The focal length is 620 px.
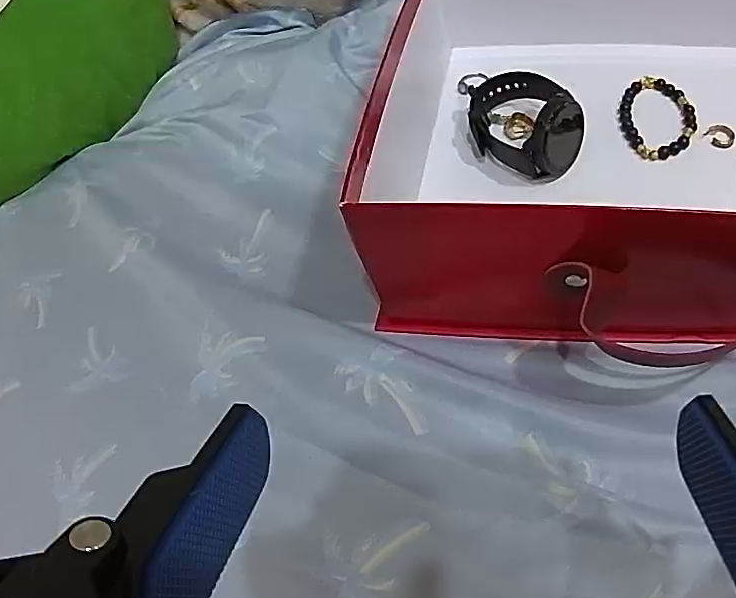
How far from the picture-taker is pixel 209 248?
37.8 centimetres

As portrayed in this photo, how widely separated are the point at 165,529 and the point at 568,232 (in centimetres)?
19.1

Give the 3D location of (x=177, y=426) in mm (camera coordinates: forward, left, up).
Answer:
(302, 99, -66)

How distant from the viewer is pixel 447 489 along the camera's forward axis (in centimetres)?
25.4

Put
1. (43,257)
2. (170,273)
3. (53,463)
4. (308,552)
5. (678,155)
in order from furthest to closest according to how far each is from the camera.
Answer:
(43,257) > (170,273) > (678,155) > (53,463) > (308,552)

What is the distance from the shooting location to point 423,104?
370 mm

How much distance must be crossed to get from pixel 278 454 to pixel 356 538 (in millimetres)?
57

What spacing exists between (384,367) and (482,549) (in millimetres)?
99

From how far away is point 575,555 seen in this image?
223 mm

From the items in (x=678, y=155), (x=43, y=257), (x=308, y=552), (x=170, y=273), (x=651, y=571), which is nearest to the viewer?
(x=651, y=571)

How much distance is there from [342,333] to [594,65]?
0.260 meters

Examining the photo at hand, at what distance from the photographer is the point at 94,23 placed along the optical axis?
1.556ft

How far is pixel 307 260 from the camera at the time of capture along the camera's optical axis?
0.357 meters

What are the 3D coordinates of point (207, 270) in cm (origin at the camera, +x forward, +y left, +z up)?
(36.5, 9.7, 1.5)

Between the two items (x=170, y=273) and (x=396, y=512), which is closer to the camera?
(x=396, y=512)

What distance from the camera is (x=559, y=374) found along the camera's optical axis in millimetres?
275

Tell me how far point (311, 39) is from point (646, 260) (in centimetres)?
33.0

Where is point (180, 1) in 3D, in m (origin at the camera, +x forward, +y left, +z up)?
(0.554, 0.200, 0.292)

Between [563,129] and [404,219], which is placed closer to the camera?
[404,219]

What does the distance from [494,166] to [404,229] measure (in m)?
0.136

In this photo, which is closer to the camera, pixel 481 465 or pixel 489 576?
pixel 489 576

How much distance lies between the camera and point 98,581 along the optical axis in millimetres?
73

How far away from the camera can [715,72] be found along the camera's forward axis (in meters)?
0.358
